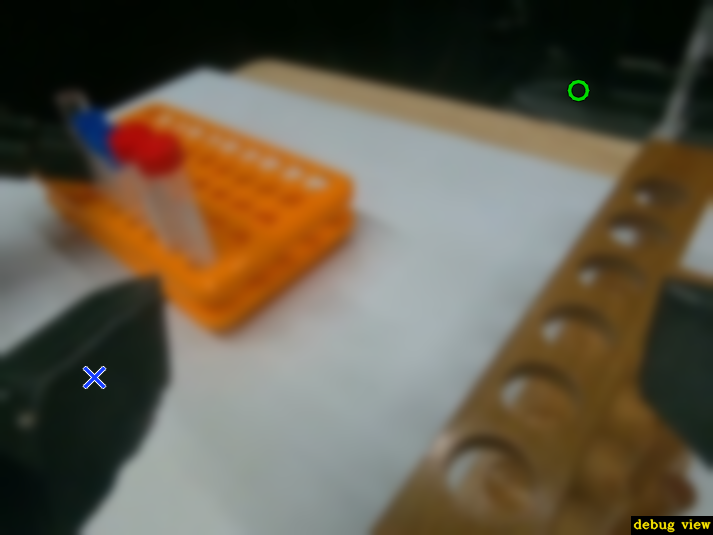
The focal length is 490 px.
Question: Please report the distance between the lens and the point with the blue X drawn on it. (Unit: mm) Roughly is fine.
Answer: 65 millimeters.

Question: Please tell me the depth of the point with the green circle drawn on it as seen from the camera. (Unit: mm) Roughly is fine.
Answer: 1824 millimeters.

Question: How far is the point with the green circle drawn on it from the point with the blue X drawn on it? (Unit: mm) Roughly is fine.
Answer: 2079 millimeters.

